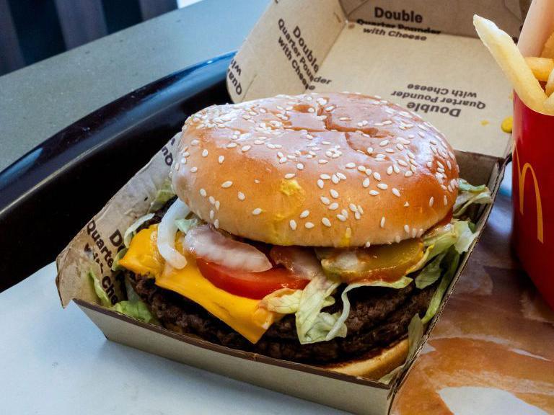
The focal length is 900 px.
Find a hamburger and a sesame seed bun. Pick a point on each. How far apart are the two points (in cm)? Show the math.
Hamburger: pixel (302, 232), depth ≈ 30.5 cm
Sesame seed bun: pixel (315, 171), depth ≈ 31.0 cm
Gap in the image plane ≈ 2.1 cm
Depth gap = 31.0 − 30.5 = 0.5 cm
Straight-line distance = √(gap in the image plane² + depth gap²) = √(2.1² + 0.5²) = 2.2 cm
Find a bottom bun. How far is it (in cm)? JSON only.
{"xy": [356, 365], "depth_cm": 31.8}
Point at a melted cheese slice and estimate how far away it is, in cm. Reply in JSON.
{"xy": [196, 287], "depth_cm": 31.5}
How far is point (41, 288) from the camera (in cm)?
35.1
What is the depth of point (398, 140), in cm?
33.4
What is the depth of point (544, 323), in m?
0.344
